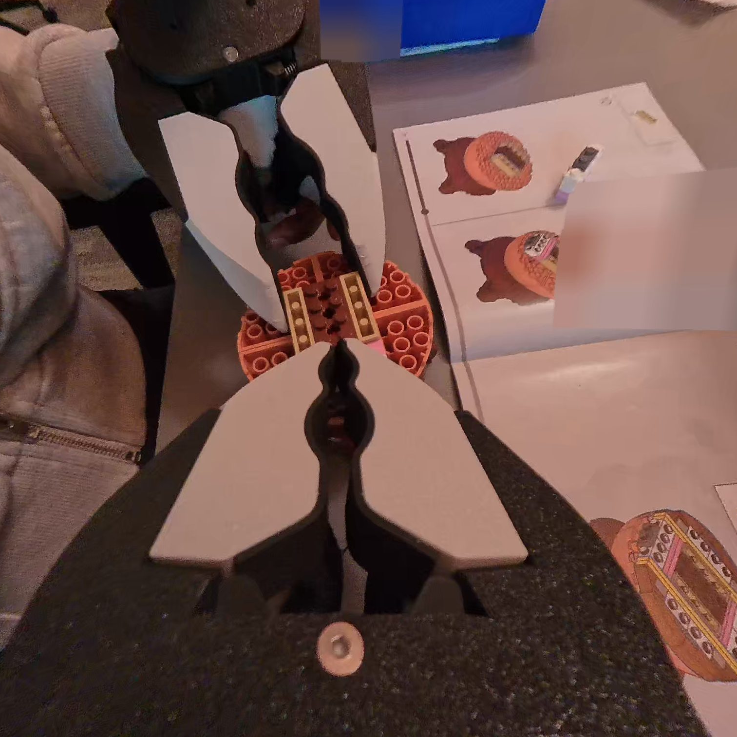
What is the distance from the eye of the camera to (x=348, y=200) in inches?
6.11

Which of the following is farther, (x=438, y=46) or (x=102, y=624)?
(x=438, y=46)

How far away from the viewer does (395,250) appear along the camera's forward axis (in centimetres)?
24.7

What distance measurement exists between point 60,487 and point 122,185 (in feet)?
0.681

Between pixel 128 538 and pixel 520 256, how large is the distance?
23.0 cm

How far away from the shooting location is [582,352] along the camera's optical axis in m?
0.207

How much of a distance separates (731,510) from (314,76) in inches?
9.65

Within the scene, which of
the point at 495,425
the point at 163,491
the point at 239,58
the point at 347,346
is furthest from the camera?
the point at 495,425

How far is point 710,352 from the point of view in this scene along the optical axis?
202 millimetres

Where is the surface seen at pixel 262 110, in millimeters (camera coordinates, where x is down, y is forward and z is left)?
(-115, 175, 48)

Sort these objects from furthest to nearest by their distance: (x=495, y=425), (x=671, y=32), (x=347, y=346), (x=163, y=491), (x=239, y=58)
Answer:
(x=671, y=32) > (x=495, y=425) > (x=239, y=58) > (x=347, y=346) > (x=163, y=491)

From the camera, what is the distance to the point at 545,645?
0.051 metres

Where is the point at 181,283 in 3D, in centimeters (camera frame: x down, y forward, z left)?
(-5.5, 24.8, 12.2)

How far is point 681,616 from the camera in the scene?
15.6 cm

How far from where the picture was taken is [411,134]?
0.956 feet

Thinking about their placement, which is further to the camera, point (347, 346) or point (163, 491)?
point (347, 346)

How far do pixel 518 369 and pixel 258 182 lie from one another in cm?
16.2

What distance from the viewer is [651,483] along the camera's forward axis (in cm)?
17.8

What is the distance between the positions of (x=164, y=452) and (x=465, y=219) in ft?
0.755

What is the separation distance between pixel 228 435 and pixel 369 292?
9.5 centimetres

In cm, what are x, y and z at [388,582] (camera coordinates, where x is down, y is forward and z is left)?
(4.0, 7.2, -0.3)

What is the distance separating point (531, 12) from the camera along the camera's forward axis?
1.005ft

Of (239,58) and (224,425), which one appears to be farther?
(239,58)
